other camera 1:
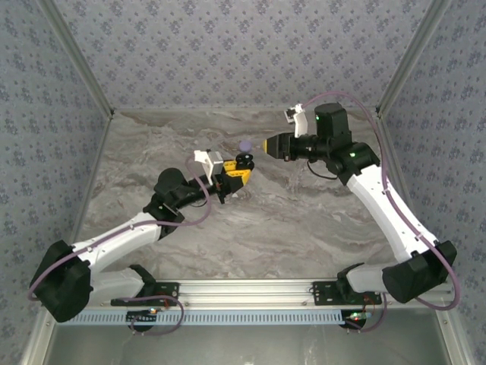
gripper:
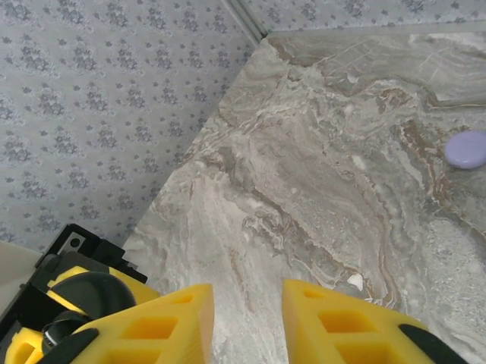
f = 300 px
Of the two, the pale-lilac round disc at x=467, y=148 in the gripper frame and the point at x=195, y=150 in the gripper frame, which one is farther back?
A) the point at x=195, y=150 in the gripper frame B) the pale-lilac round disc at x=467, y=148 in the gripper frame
A
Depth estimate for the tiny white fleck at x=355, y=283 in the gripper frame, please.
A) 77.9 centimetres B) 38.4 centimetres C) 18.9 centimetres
B
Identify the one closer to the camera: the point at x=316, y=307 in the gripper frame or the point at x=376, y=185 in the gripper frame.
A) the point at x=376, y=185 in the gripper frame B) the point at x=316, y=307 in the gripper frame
B
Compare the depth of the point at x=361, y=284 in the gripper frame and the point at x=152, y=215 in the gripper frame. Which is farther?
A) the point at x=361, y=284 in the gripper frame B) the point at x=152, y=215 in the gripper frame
B
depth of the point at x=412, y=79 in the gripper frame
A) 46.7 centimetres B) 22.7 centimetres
A
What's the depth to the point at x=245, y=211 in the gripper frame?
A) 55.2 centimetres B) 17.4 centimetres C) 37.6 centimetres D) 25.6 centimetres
A
